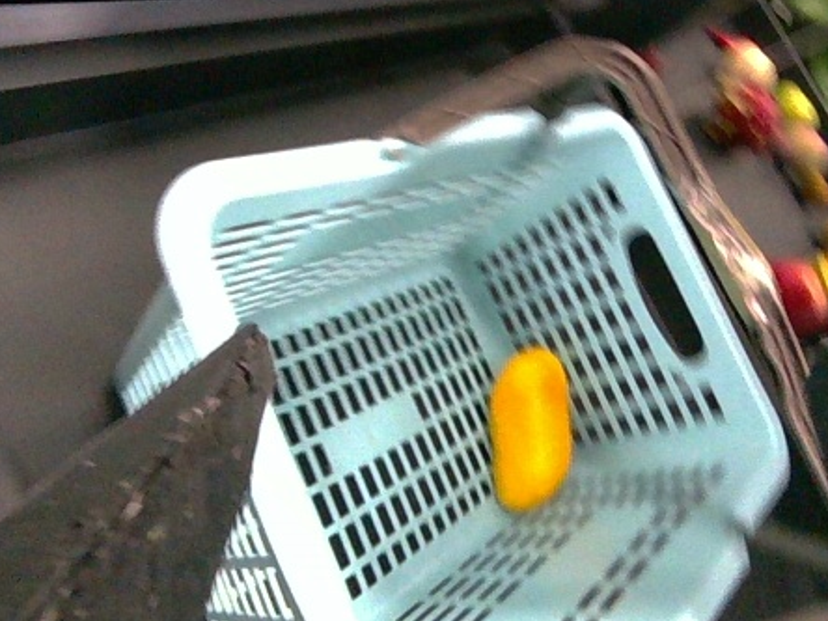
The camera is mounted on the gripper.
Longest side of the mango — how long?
about 4.8 inches
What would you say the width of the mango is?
about 2.6 inches
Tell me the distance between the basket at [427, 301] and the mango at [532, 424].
about 5.0 inches
